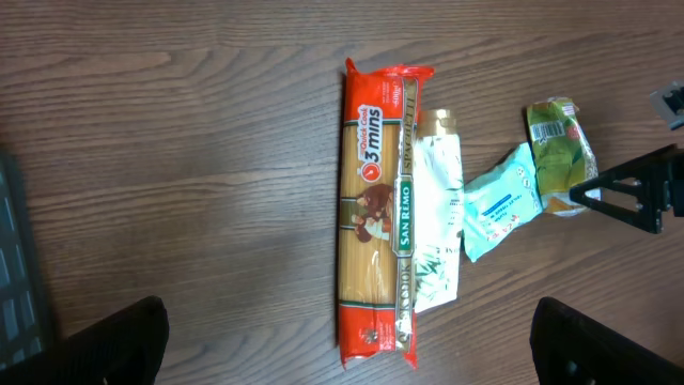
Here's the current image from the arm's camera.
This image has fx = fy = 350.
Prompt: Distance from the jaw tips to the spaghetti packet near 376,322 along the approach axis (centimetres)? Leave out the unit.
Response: 17.8

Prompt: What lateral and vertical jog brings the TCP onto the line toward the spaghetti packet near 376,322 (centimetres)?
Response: right by 3.3, down by 19.0

